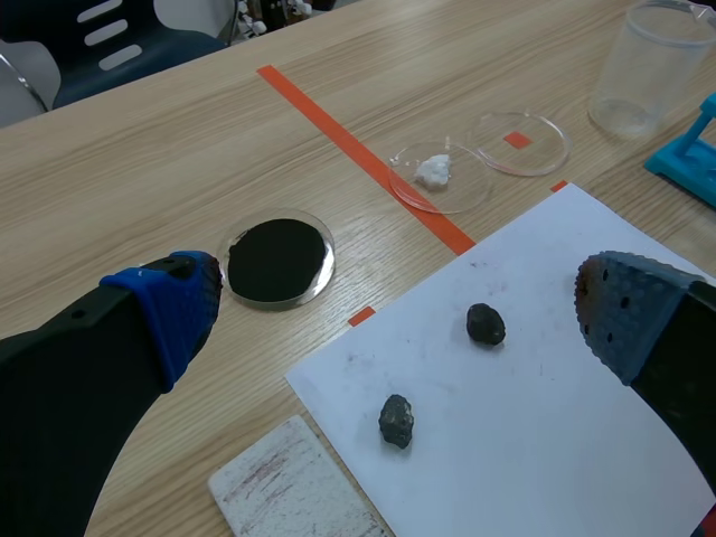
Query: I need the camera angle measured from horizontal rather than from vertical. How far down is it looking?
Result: 54 deg
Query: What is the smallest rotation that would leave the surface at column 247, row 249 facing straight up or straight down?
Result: 3 deg
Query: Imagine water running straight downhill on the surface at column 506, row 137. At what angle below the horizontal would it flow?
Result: 1 deg
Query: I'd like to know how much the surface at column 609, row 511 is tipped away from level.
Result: 0 deg
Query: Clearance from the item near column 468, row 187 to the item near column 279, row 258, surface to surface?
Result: 0.074 m
